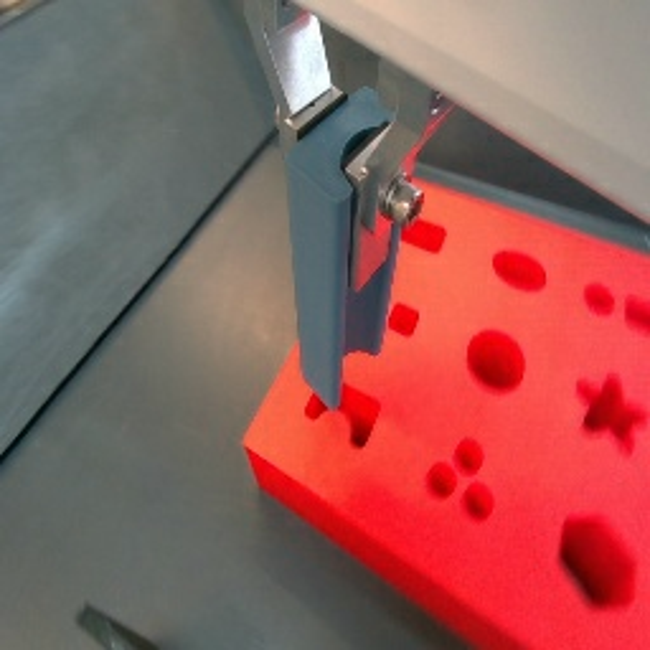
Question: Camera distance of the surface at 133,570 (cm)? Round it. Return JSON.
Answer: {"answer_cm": 26}

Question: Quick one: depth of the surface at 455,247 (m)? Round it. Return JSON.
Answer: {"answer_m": 0.31}

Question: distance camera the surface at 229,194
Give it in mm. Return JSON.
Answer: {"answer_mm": 444}

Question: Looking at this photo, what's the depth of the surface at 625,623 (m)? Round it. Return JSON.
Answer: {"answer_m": 0.18}

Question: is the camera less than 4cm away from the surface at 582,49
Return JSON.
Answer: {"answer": false}

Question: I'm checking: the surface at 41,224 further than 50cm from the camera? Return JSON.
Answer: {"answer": false}

